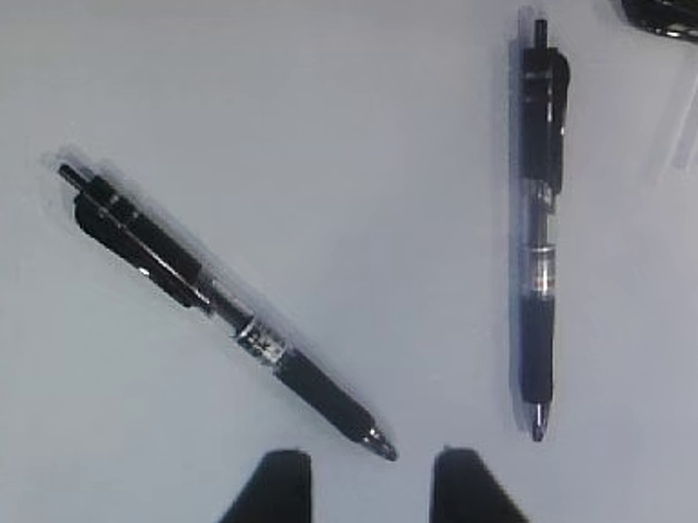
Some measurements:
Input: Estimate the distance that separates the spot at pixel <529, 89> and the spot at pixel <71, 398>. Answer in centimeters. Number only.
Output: 18.0
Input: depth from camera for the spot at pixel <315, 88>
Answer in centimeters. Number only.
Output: 28.6
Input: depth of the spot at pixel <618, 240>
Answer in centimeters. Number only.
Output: 31.9
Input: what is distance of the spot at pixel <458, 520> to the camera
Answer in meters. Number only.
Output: 0.096
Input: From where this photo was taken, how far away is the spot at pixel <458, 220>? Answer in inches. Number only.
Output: 12.0
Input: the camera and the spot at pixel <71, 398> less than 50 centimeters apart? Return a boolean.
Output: true
